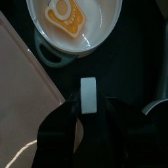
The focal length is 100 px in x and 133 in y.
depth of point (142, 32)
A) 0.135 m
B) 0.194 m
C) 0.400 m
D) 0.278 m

B

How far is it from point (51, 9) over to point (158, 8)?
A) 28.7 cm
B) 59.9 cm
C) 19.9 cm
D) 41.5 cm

C

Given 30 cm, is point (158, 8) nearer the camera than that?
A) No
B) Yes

B

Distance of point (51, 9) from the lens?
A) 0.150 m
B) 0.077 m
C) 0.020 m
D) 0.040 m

A

